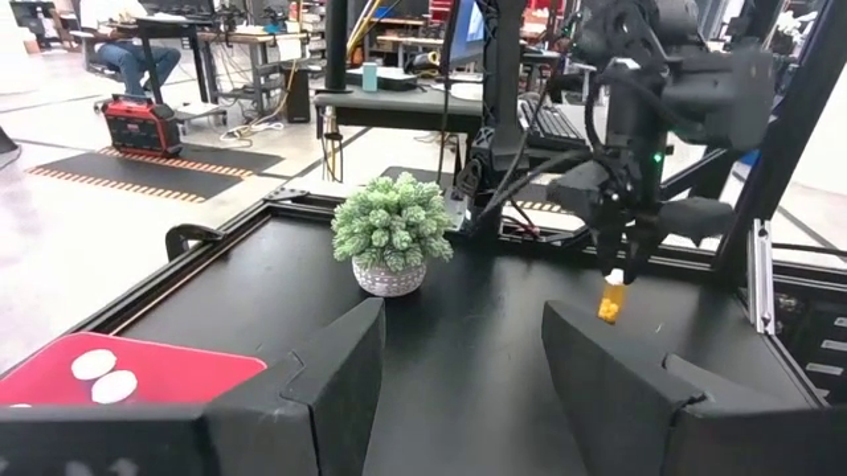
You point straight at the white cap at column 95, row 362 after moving 29.3cm to the left and 16.5cm down.
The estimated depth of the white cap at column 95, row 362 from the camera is 36.0cm.
